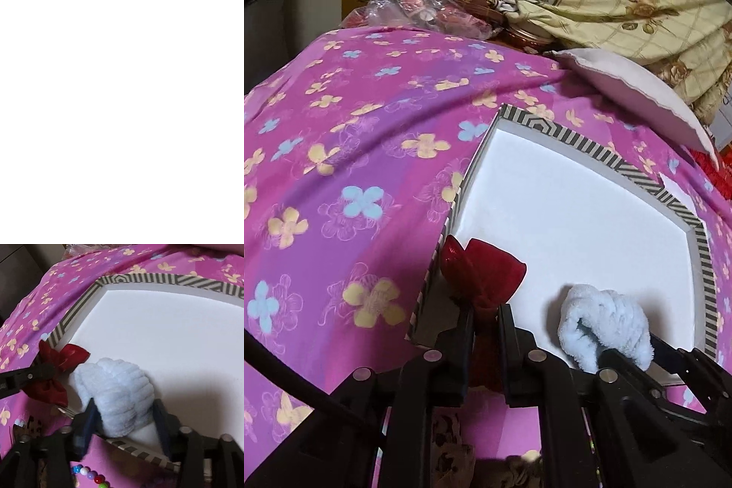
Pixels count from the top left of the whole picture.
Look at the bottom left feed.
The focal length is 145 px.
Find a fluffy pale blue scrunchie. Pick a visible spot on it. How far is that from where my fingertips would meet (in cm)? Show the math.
Where the fingertips would meet: pixel (124, 404), depth ≈ 12.9 cm
Fluffy pale blue scrunchie: pixel (116, 390), depth ≈ 10.7 cm
Forward = object depth - fingertip depth = 10.7 - 12.9 = -2.2 cm
Right of the fingertips ≈ -0.6 cm
Down from the fingertips ≈ -1.8 cm
Straight-line distance = √(forward² + right² + down²) = √((-2.2)² + (-0.6)² + (-1.8)²) = 2.9 cm
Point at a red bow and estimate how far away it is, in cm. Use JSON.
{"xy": [64, 359], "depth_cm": 18.1}
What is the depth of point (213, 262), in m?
0.238
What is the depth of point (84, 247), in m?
0.553
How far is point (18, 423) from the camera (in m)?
0.183
